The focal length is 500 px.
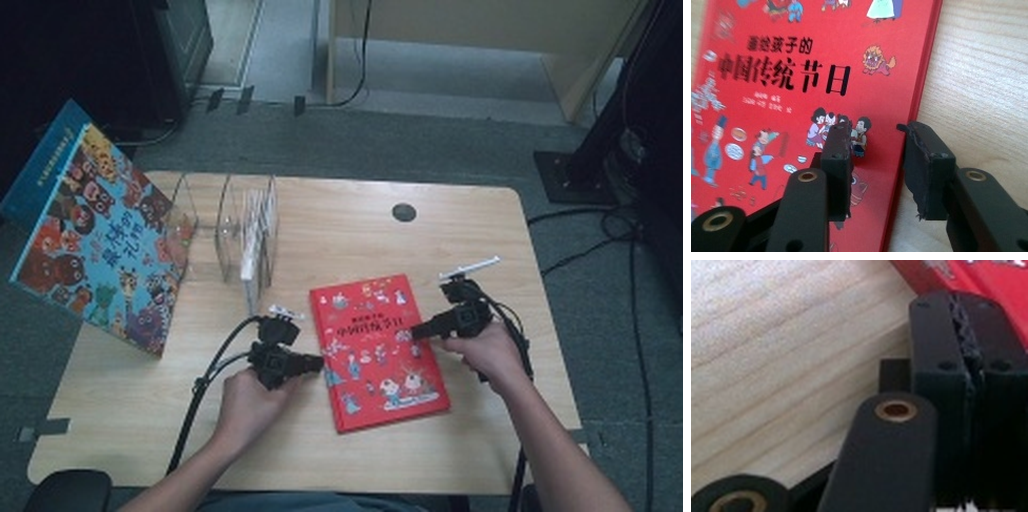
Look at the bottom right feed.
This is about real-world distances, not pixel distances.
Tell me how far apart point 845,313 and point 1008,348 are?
40mm

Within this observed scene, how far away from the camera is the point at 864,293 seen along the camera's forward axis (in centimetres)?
10.7

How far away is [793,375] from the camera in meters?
0.10

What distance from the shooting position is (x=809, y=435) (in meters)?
0.10

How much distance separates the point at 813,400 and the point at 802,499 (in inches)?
1.41

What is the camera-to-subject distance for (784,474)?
98mm

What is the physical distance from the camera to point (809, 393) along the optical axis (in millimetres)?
101

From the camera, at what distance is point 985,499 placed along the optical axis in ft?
0.25

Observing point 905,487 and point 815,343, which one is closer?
point 905,487

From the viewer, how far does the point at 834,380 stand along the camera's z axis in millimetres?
103

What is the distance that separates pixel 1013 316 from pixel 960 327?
0.02 meters

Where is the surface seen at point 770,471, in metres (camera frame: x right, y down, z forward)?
(-0.016, 0.016, 0.097)

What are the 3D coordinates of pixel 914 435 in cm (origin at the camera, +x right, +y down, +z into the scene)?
(0.7, 0.6, 6.5)

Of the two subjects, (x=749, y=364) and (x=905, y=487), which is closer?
(x=905, y=487)

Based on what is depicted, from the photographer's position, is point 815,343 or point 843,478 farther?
point 815,343

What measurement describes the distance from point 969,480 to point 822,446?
3.4 cm

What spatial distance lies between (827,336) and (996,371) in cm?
4.3

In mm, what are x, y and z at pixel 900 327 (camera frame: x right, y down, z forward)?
(9, -13, 109)

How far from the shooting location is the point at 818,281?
0.10m

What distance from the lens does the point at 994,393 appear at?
0.234ft
